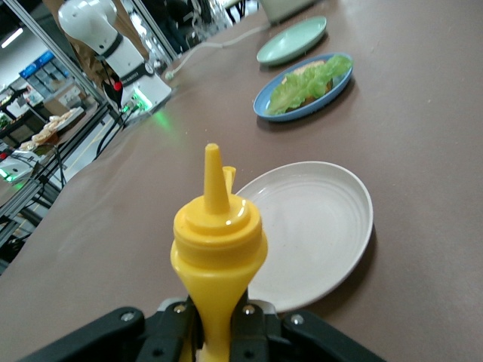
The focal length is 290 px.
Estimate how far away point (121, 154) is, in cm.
90.2
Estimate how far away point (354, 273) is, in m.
0.270
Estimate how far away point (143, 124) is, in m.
1.013
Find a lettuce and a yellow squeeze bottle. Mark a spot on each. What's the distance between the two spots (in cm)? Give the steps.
Lettuce: pixel (289, 94), depth ≈ 51.5 cm
Yellow squeeze bottle: pixel (219, 250), depth ≈ 11.2 cm
Difference in the image plane ≈ 20.2 cm
Depth difference = 51.5 - 11.2 = 40.3 cm
Straight-line distance = √(difference in the image plane² + depth difference²) = √(20.2² + 40.3²) = 45.1 cm
